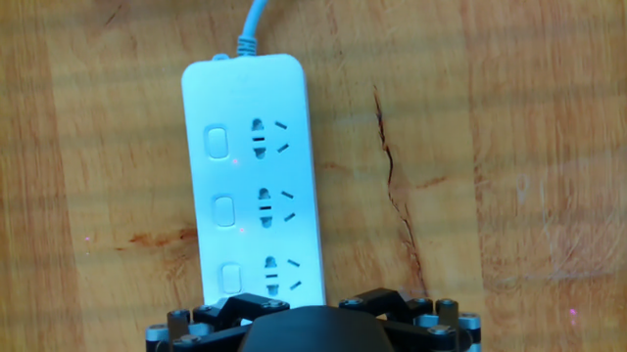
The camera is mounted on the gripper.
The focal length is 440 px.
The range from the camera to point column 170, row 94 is 11.7 inches.
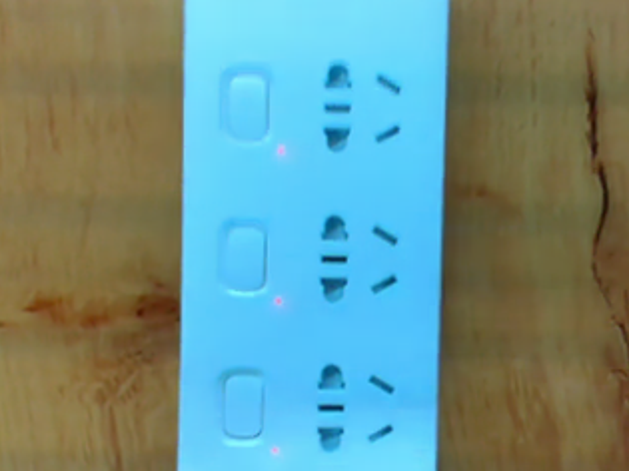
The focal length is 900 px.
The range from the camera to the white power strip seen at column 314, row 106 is 10.1 inches.
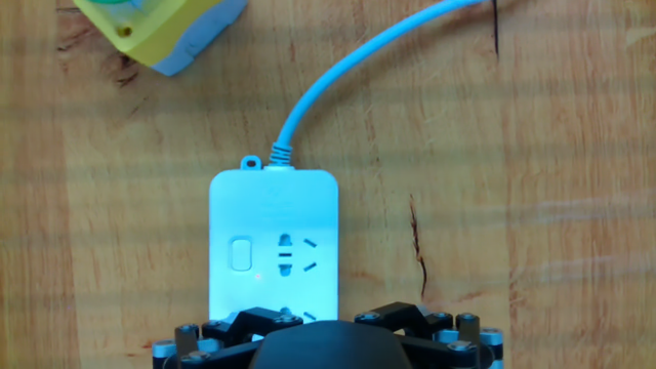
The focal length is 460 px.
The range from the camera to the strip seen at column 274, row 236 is 10.4 inches.
